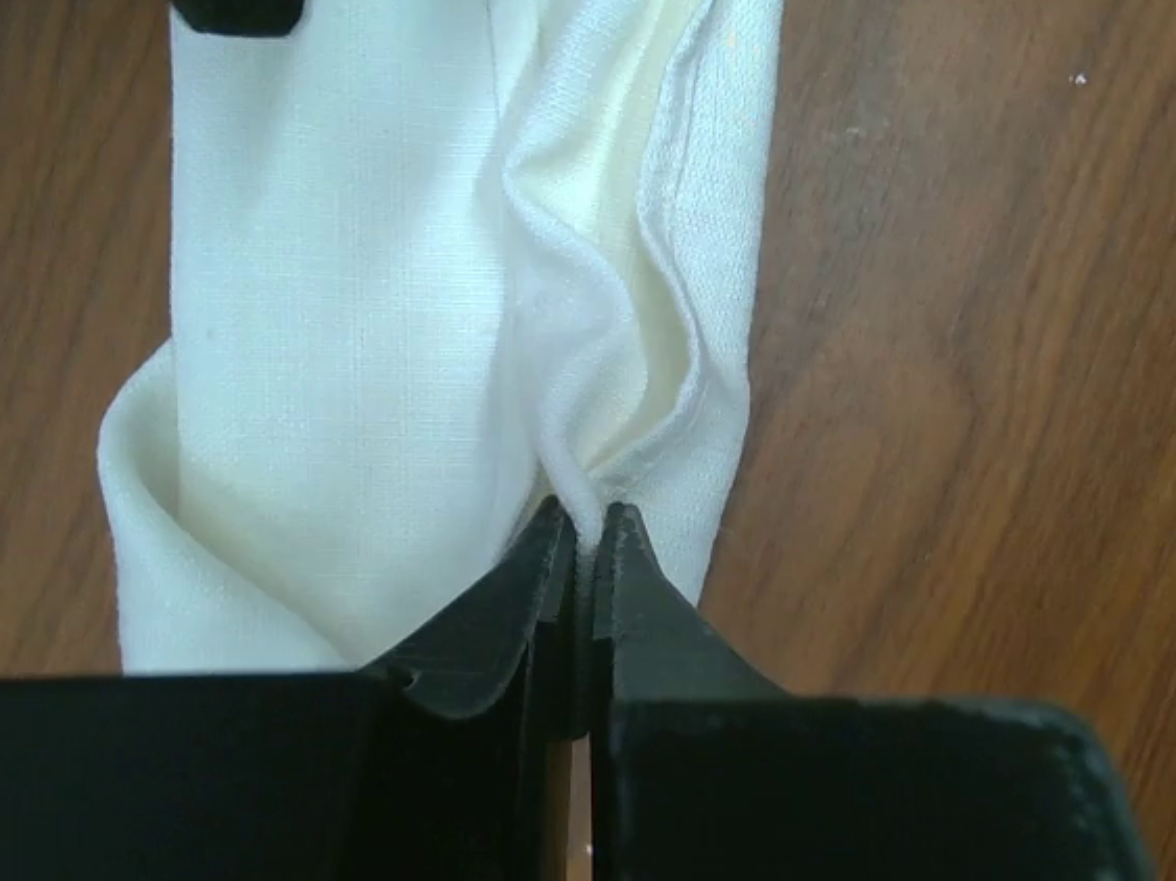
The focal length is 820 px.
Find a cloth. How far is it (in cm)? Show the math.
Position in the image: (468, 201)
Edge pixels: (175, 246), (751, 302)
Size in pixels = √((751 − 175)² + (302 − 246)²) = 579 px
Actual size ≈ 11.2 cm
Distance = focal length × actual size ÷ size in pixels = 820 × 11.2 ÷ 579 = 15.9 cm
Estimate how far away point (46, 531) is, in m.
0.167
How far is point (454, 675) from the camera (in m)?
0.074
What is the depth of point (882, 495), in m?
0.182
